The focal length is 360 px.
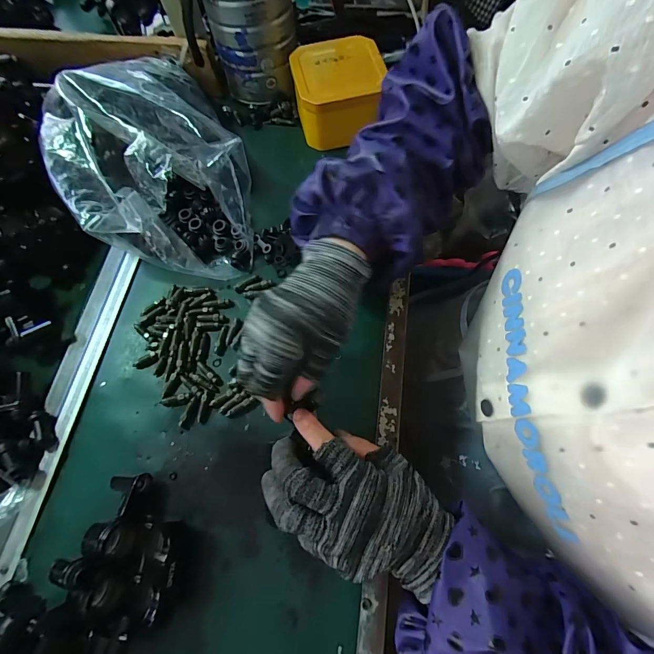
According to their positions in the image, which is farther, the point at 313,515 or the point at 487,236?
the point at 487,236

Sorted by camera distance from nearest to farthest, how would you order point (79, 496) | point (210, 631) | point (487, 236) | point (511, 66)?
point (511, 66) < point (210, 631) < point (79, 496) < point (487, 236)

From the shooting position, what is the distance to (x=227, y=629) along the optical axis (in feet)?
0.87

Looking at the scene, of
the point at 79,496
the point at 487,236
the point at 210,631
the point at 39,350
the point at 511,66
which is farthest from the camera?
the point at 487,236

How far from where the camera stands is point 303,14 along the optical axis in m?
0.54

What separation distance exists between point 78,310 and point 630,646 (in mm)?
509

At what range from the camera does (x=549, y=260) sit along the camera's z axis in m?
0.22

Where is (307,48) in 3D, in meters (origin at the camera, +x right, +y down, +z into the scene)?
(-0.022, -0.319, 0.412)

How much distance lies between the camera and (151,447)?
1.041 feet

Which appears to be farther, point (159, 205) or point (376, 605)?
point (159, 205)

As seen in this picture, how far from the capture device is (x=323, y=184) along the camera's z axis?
0.26 m

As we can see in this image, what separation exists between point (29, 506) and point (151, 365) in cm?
14.5

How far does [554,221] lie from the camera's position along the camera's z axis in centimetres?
21.9

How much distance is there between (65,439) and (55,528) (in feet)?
0.23

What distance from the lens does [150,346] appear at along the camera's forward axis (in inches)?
13.68

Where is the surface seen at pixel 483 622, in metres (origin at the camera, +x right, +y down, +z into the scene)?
(0.088, 0.165, 0.201)

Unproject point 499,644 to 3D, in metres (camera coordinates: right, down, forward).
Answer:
(0.093, 0.171, 0.193)

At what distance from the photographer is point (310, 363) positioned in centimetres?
24.2

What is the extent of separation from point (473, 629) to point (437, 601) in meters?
0.02

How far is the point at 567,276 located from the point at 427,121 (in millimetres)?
141

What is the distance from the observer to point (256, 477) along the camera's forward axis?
0.31 metres

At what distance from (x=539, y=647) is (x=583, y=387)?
15.2cm
